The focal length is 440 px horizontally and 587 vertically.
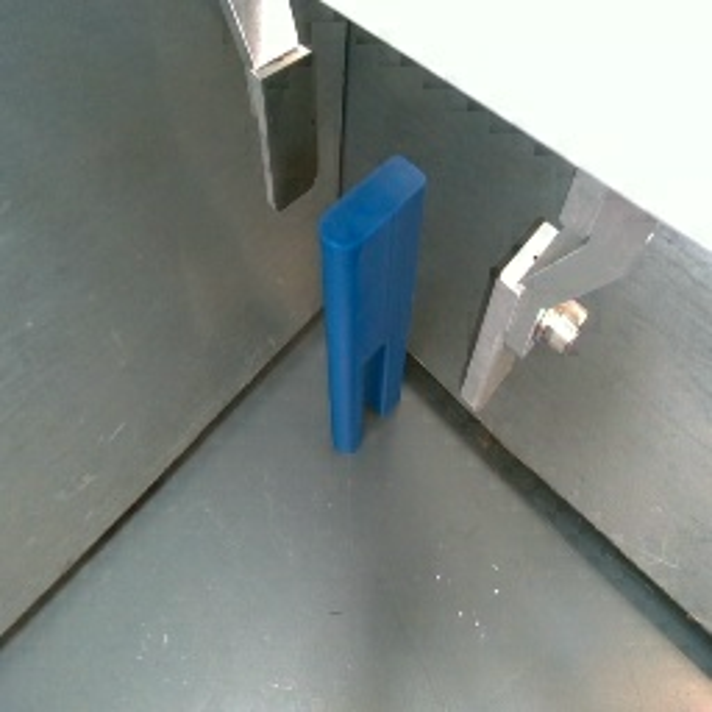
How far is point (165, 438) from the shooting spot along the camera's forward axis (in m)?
0.197

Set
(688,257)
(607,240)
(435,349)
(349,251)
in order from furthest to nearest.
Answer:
(435,349), (688,257), (349,251), (607,240)

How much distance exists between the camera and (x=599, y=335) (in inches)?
7.10

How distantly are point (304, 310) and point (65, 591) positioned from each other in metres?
0.143

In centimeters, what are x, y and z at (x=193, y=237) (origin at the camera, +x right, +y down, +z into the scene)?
(-7.1, -4.2, 20.0)

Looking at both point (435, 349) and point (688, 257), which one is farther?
point (435, 349)

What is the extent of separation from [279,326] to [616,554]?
17.4 cm

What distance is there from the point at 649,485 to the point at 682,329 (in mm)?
48

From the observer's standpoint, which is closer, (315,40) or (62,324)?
(62,324)

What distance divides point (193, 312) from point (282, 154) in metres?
0.077

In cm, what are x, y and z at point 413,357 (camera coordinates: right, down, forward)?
(3.5, -0.1, 23.3)

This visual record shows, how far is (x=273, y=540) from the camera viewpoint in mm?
191

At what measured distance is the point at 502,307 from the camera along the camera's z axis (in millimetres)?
106

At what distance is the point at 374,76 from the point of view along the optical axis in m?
0.233

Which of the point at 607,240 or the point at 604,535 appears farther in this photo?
the point at 604,535

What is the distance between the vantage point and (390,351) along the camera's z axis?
0.185 m

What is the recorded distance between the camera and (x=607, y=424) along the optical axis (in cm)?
17.9

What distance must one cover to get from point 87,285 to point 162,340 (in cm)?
3.4

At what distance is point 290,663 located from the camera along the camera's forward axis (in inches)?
6.68

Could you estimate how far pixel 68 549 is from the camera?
0.178 metres

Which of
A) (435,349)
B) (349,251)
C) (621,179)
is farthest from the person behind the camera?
(435,349)

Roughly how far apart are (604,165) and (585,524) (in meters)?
0.161

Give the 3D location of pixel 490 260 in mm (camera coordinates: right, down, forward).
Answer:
(67, -35, 202)
